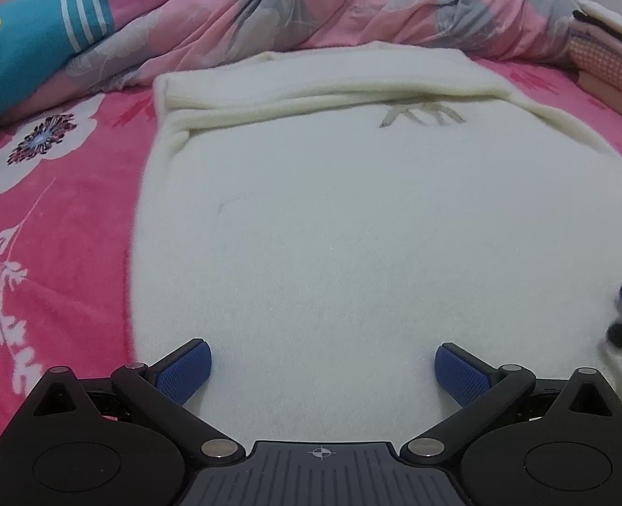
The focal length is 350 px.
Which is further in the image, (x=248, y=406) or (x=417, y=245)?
(x=417, y=245)

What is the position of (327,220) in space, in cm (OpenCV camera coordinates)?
(1.0, -1.9, 20.4)

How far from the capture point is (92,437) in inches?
2.14

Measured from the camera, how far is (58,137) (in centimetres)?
37.4

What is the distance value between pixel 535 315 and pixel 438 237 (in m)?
0.071

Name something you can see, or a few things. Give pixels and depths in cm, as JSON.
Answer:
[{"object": "cream sweater", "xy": [369, 238], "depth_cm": 19.3}, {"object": "pink flowered bed sheet", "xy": [51, 247], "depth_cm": 20.8}]

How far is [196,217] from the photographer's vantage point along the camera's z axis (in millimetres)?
209

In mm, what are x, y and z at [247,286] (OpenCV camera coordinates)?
(-32, 16, 172)

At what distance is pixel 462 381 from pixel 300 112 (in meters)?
0.281

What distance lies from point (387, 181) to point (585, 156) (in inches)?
9.20

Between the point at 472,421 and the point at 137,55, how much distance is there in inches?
22.86

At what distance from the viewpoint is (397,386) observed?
135 mm

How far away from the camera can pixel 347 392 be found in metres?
0.135

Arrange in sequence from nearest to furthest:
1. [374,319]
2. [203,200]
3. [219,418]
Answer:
[219,418], [374,319], [203,200]

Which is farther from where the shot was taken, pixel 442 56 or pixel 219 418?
pixel 442 56

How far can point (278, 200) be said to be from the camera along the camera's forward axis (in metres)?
0.219

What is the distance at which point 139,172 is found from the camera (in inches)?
10.66

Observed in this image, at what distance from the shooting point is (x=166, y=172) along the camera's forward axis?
9.77 inches
